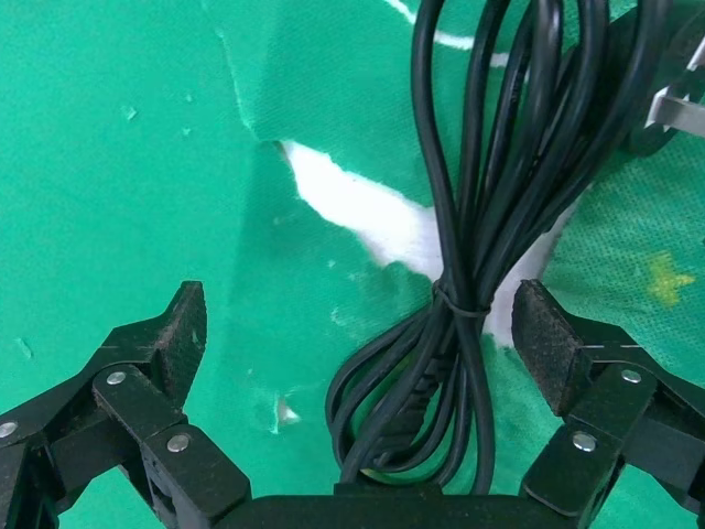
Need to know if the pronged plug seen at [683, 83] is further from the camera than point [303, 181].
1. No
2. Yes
1. No
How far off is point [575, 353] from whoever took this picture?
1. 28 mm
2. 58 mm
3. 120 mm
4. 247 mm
3. 120 mm
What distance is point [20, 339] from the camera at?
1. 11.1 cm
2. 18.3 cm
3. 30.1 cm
3. 30.1 cm
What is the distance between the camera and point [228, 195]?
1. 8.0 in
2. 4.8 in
1. 8.0 in
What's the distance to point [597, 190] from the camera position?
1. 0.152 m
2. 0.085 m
1. 0.152 m
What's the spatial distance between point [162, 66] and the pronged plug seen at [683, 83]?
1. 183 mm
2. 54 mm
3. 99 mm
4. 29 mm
1. 183 mm
